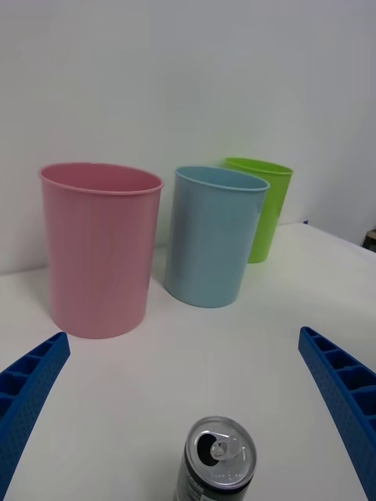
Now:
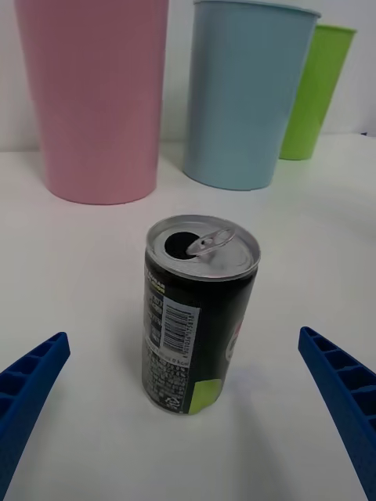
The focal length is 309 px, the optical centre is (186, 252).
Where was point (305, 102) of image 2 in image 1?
[260, 222]
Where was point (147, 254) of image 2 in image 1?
[188, 462]
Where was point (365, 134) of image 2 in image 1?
[306, 222]
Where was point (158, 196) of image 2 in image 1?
[150, 321]
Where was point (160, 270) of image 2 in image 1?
[200, 479]
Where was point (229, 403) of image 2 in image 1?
out of view
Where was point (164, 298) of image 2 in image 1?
[202, 495]
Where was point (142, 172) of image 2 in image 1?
[139, 308]
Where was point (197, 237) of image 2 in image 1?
[215, 439]
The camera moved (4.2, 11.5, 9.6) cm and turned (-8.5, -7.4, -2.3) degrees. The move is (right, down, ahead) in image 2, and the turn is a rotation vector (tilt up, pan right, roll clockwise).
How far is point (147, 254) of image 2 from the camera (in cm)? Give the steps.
Match in image 1: (188, 462)
Lens distortion: small
Without the rotation = (188, 462) rotated by (8.5, 7.4, 2.3) degrees = (219, 403)
Shift in y = 403 - 254 = 149 px
Pixels from centre = 403 - 252 = 151 px
Depth = (focal length × move down - pixels from centre × move ahead) / shift = (309 × 11.5 - 151 × 9.6) / 149 = (3553.5 - 1449.6) / 149 = 2103.9 / 149 = 14.1 cm
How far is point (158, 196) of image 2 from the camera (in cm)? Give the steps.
Match in image 1: (150, 321)
Lens distortion: small
Without the rotation = (150, 321) rotated by (8.5, 7.4, 2.3) degrees = (189, 273)
Shift in y = 273 - 196 = 77 px
Pixels from centre = 273 - 252 = 21 px
Depth = (focal length × move down - pixels from centre × move ahead) / shift = (309 × 11.5 - 21 × 9.6) / 77 = (3553.5 - 201.6) / 77 = 3351.9 / 77 = 43.5 cm
